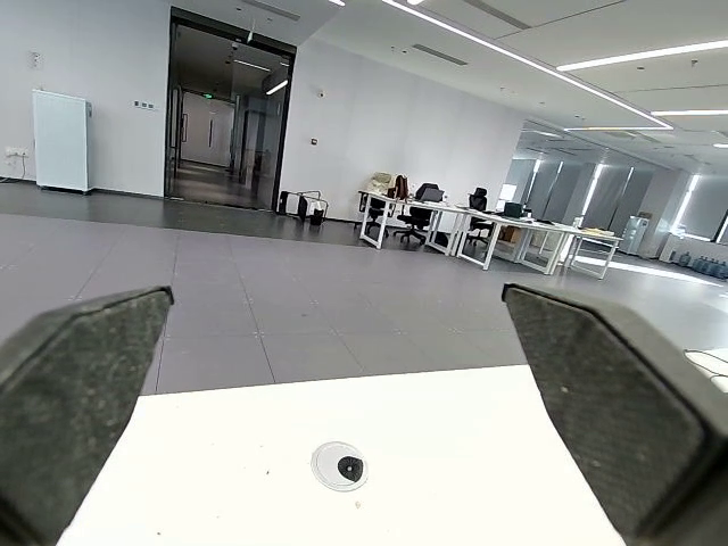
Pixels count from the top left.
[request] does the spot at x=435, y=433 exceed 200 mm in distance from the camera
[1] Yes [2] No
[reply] 1
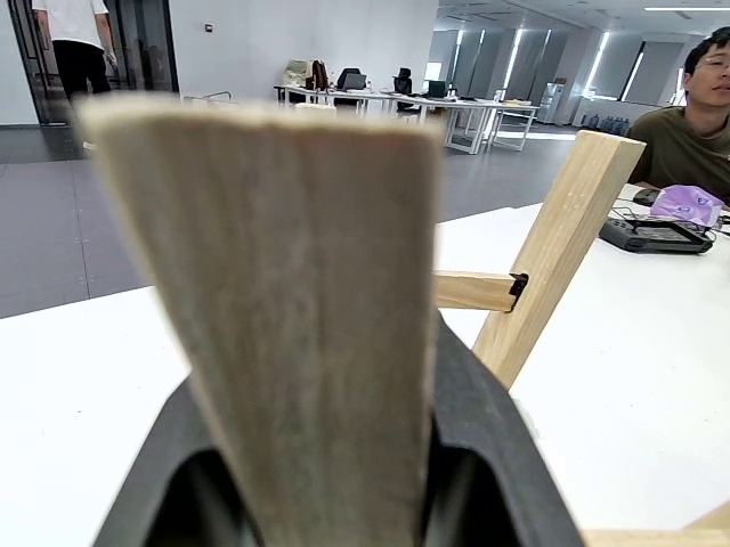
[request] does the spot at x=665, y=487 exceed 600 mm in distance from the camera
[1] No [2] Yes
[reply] 1
